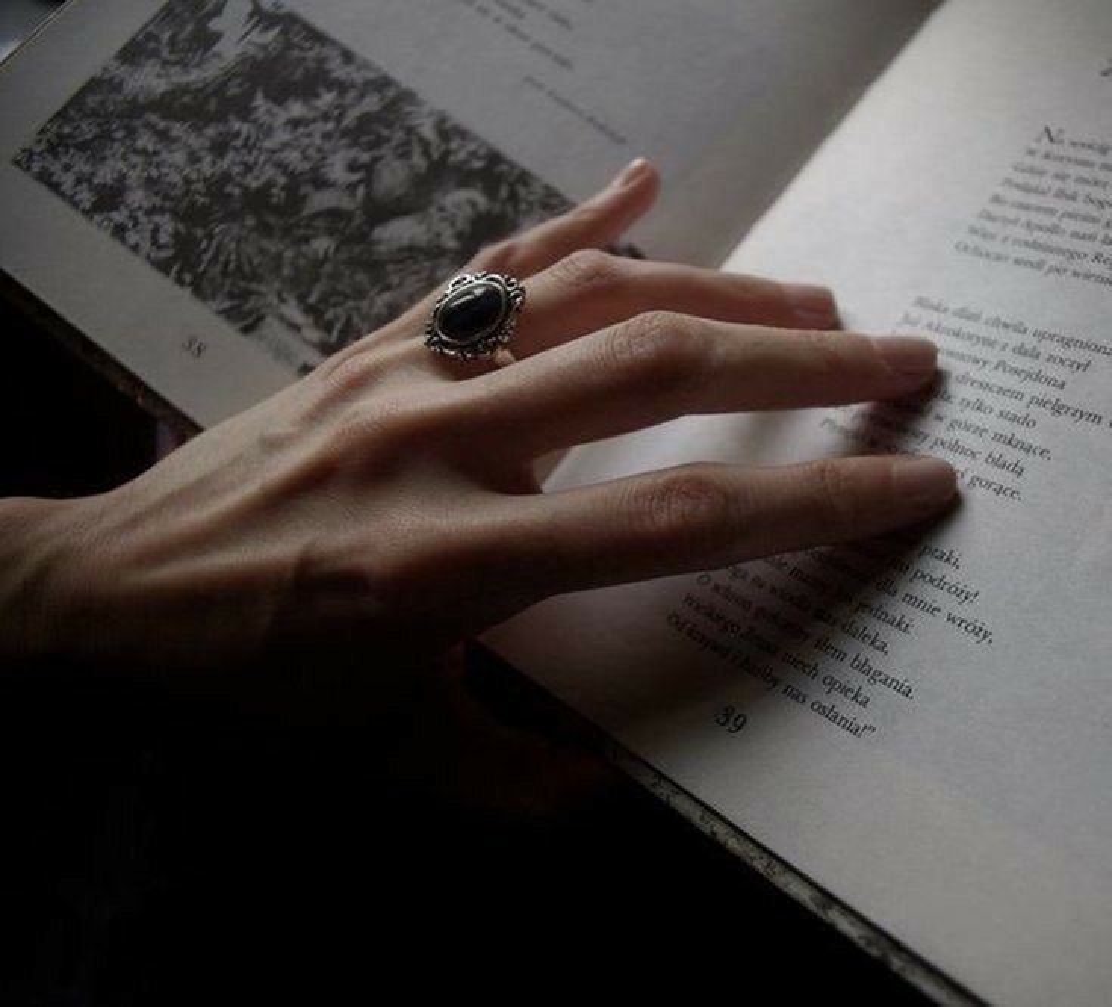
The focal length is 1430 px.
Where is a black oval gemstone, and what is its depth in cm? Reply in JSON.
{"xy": [471, 313], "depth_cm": 26.8}
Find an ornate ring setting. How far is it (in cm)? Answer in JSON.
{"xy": [475, 315], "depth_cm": 26.8}
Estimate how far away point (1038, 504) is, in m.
0.238
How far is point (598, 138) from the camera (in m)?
0.303
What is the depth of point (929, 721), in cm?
22.8
